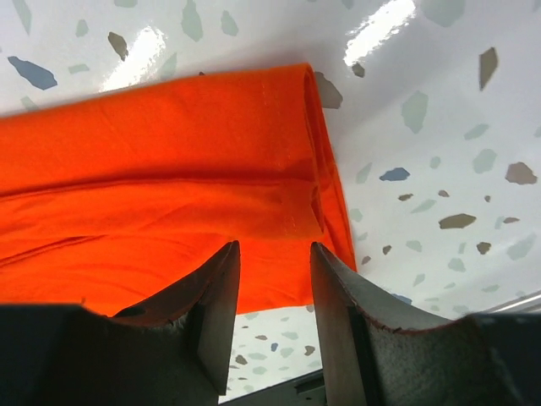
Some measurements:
the spot at x=79, y=62 depth (from camera) ... 15.8 cm
measured depth of the spot at x=91, y=114 ... 17.1 cm
the spot at x=492, y=26 observed depth ... 13.8 cm
d(the spot at x=91, y=114, the spot at x=492, y=26) ... 19.1 cm
camera range to the spot at x=516, y=307 ... 25.5 cm
the spot at x=214, y=293 distance from lens ... 8.8 cm
